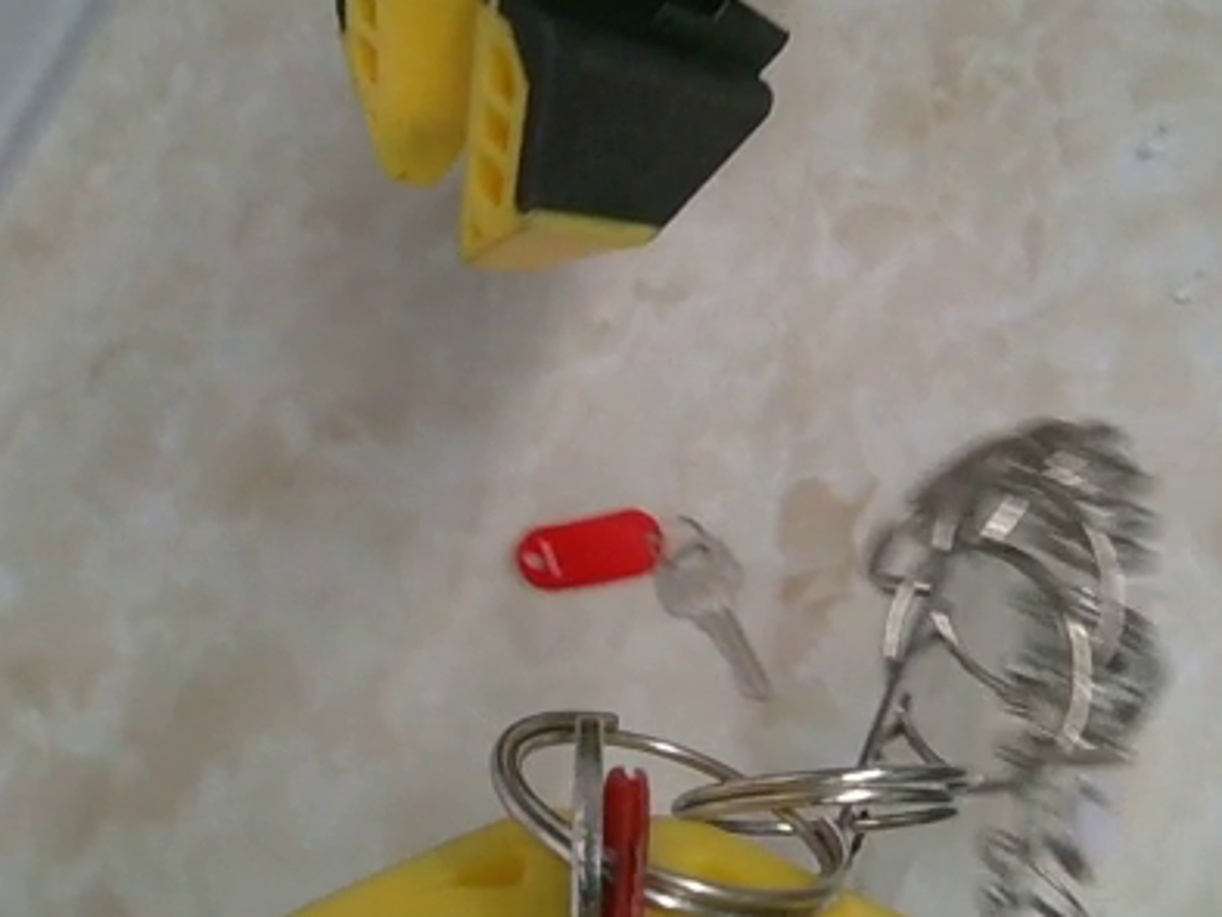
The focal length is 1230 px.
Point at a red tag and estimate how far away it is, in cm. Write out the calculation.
Location: (607, 548)
Opposite edges: (518, 565), (661, 537)
Size in pixels = √((661 − 518)² + (565 − 537)²) = 146 px
Physical size ≈ 4.8 cm
Distance = focal length × physical size / size in pixels = 1230 × 4.8 / 146 = 40.4 cm
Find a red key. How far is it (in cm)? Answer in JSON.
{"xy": [629, 815], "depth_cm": 7.2}
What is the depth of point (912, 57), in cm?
41.9
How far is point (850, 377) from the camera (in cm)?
38.3
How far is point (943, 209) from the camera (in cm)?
39.3
